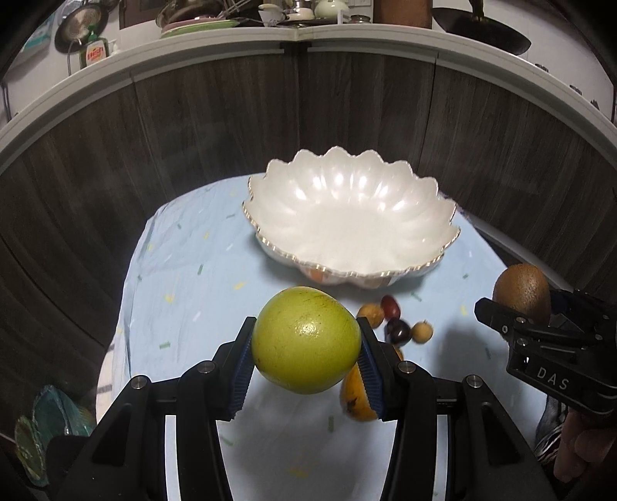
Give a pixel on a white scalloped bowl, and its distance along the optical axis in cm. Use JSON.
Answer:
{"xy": [385, 180], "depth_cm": 36.9}

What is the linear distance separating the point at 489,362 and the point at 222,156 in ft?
2.120

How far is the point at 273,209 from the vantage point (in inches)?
13.05

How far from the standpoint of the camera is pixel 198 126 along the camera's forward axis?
427 mm

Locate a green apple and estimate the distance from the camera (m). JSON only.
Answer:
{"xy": [306, 340], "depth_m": 0.081}

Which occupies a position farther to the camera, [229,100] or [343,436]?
[229,100]

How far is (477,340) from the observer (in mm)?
208

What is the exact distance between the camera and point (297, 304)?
90 millimetres

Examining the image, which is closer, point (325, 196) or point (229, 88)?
point (325, 196)

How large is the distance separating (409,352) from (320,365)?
0.175 metres

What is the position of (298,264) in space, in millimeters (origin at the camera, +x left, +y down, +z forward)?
(6, 3, 217)

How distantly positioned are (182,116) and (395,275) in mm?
501

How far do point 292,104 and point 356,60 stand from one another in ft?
0.791

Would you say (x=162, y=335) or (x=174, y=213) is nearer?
(x=162, y=335)

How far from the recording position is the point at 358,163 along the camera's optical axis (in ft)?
1.250

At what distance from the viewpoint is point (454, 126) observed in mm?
355

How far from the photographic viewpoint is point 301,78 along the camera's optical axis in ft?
1.708

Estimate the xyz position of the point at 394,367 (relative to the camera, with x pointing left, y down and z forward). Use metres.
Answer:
(-0.031, 0.036, 0.072)

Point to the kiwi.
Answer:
[520, 292]

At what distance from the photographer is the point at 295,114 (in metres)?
0.610
